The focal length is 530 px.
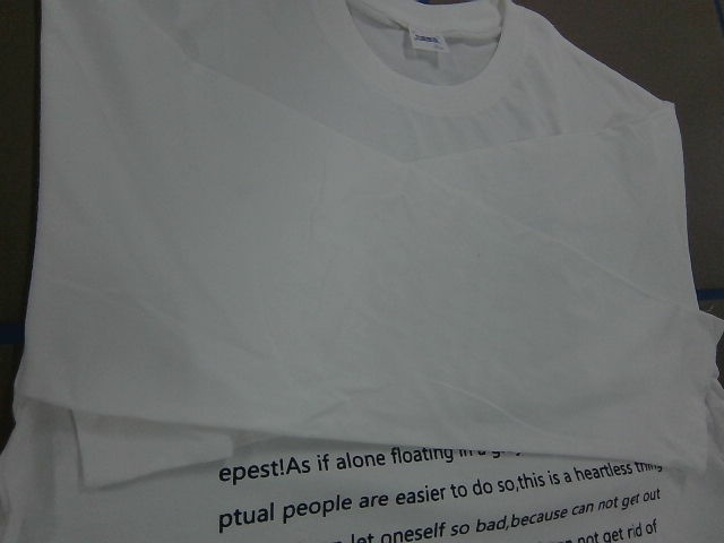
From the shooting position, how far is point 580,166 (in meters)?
0.437

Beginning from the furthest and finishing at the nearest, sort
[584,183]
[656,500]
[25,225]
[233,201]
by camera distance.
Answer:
[584,183] > [656,500] > [233,201] > [25,225]

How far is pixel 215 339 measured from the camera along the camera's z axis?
286 mm

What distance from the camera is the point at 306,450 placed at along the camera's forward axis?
29.4cm

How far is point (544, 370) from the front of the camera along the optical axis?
0.370 meters

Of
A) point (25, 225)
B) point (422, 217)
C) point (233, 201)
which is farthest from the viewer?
point (422, 217)

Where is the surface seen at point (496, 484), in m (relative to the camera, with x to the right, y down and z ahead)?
(0.085, 0.134, 0.334)

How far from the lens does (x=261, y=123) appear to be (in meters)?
0.334

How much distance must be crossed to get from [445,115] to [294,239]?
160 mm

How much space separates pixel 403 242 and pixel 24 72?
239 mm

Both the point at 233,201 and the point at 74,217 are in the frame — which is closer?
the point at 74,217

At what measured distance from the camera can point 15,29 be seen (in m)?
0.288

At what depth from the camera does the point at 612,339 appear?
401mm

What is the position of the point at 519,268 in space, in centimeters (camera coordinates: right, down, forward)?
(11.5, -0.4, 38.5)

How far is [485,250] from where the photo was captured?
377 millimetres

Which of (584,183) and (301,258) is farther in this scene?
(584,183)

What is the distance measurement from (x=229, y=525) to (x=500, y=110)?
0.348 metres

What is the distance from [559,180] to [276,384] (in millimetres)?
280

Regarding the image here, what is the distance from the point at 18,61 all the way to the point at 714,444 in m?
0.550

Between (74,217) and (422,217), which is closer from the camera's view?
(74,217)

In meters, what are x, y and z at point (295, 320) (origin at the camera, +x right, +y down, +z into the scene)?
(-0.039, 0.027, 0.308)

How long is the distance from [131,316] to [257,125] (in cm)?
14.1

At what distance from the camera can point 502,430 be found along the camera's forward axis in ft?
1.135
